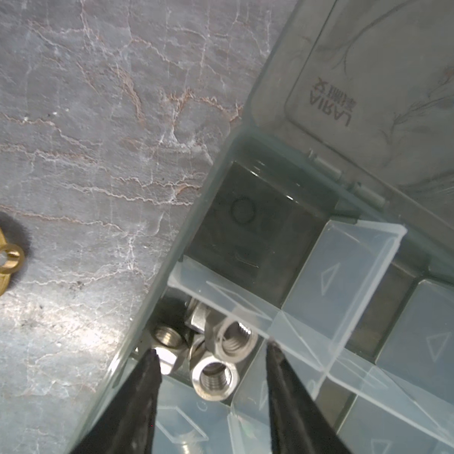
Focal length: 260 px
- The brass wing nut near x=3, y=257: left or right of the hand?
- left
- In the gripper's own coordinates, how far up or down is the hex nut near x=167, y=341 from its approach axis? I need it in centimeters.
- down: 2.9 centimeters
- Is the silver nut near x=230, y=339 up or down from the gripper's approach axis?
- down
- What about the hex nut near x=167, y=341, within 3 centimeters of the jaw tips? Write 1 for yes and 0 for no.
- 0
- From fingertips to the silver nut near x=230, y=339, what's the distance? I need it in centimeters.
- 4.1 centimeters
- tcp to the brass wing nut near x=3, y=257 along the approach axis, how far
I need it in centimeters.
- 5.4 centimeters
